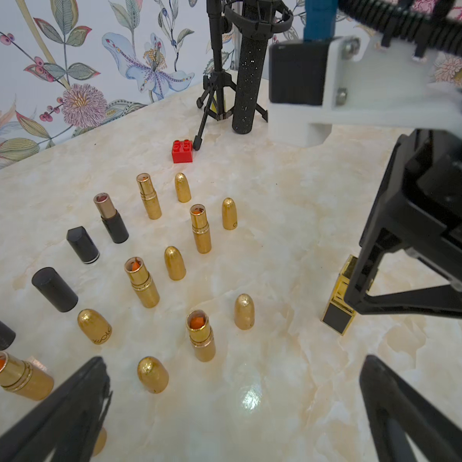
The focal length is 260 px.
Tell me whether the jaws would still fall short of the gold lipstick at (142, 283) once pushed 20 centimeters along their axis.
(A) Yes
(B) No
B

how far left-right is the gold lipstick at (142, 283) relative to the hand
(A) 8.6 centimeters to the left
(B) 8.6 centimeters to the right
A

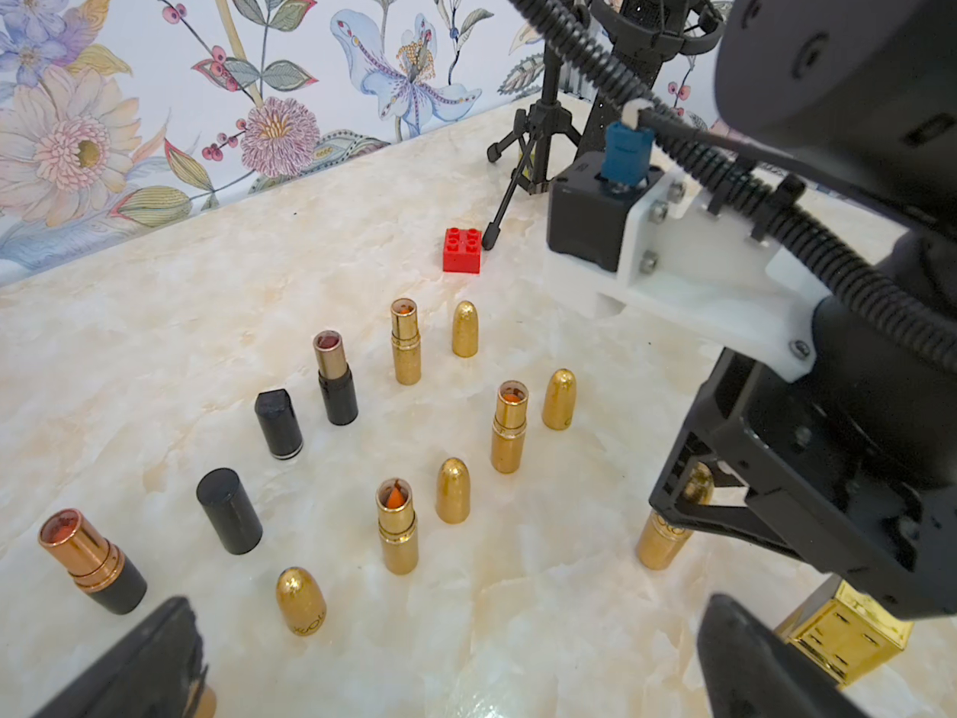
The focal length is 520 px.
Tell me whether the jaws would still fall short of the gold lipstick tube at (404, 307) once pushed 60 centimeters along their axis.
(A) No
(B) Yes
A

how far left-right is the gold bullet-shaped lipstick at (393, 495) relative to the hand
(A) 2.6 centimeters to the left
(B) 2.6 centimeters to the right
A

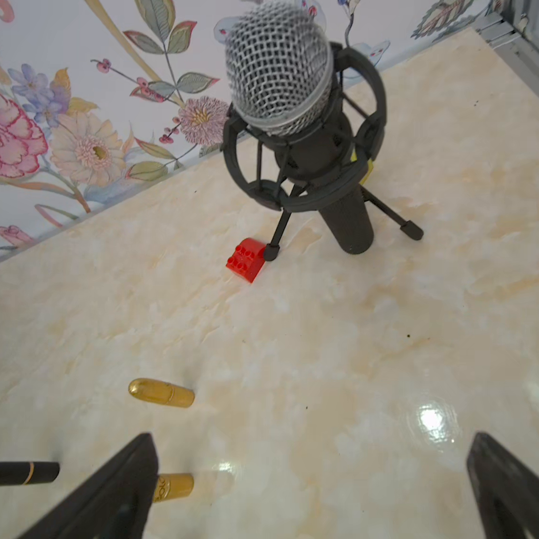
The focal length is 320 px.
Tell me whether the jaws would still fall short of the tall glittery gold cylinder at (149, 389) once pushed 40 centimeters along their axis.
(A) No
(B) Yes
A

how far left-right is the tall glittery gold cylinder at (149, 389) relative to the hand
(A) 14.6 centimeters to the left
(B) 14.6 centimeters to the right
A

